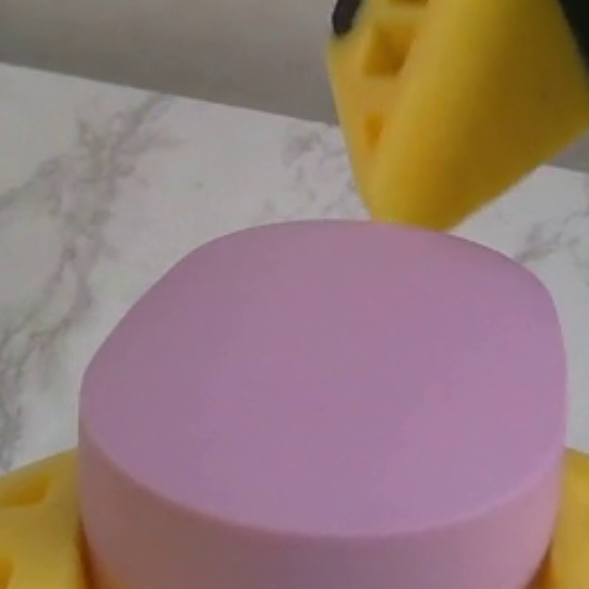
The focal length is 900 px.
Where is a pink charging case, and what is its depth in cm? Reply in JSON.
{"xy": [320, 486], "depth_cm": 5.7}
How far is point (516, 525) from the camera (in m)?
0.06
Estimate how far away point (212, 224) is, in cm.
59.1
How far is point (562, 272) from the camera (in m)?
0.58
